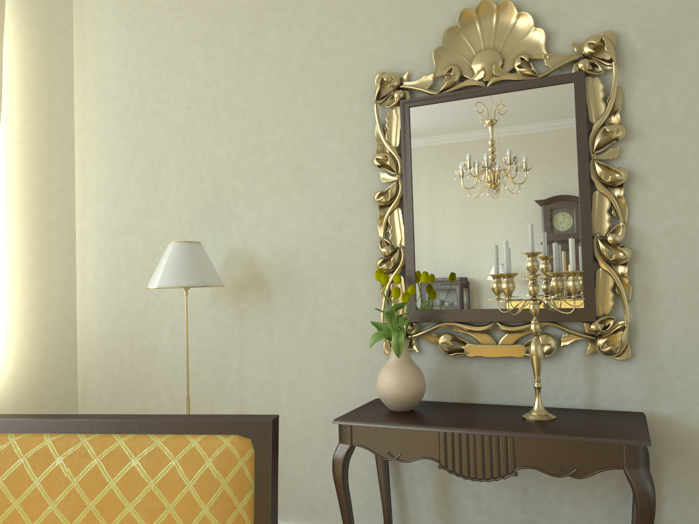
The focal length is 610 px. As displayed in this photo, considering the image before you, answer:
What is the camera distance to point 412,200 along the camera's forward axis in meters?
2.83

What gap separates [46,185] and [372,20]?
2.23 m

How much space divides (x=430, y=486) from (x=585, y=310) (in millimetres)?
1079

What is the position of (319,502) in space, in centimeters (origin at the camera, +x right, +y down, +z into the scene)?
(-15, 121, 304)

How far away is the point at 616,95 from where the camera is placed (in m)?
2.51

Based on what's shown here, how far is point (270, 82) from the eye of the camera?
3.22 metres

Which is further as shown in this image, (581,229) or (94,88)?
(94,88)

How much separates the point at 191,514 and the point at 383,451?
57.7 inches

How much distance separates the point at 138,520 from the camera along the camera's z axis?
0.99 meters

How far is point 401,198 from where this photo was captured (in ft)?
9.38

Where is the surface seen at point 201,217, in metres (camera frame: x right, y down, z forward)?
(-0.82, -0.25, 3.38)

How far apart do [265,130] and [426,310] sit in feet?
4.26

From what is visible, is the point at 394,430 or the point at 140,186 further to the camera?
the point at 140,186

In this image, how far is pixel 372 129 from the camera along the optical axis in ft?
9.75

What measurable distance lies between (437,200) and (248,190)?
106cm

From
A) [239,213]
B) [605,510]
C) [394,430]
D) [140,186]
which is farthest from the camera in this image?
[140,186]

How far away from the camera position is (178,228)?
3.44 metres

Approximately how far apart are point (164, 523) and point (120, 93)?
3.22 meters

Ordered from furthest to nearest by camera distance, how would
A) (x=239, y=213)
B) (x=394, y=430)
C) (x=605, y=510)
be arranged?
(x=239, y=213) > (x=605, y=510) > (x=394, y=430)

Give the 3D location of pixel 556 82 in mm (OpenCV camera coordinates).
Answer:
(879, -761, 2569)

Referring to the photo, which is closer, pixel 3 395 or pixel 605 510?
pixel 605 510

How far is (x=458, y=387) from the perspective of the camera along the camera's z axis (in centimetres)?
277

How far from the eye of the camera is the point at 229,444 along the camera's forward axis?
1.01 metres
